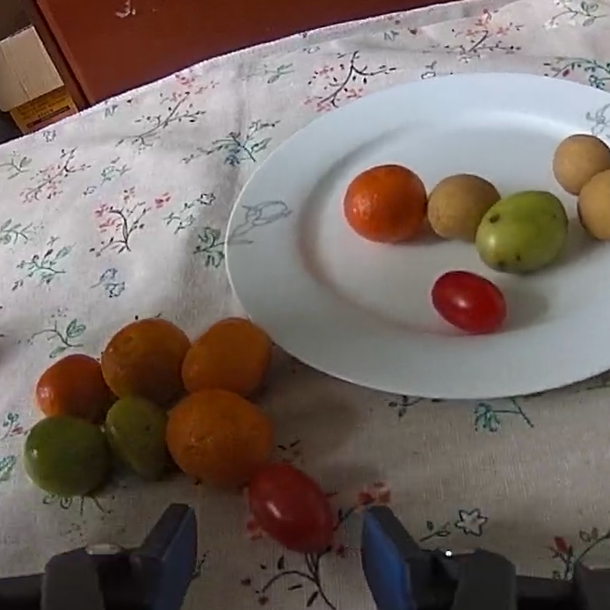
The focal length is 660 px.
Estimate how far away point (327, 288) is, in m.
0.250
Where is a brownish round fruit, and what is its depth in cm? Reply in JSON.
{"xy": [144, 357], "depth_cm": 23.2}
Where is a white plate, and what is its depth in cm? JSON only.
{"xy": [344, 301], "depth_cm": 24.2}
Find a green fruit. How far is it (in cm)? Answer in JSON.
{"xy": [66, 452], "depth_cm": 21.8}
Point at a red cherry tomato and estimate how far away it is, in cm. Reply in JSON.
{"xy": [467, 301], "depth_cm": 20.9}
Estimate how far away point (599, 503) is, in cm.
16.9
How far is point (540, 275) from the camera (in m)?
0.224
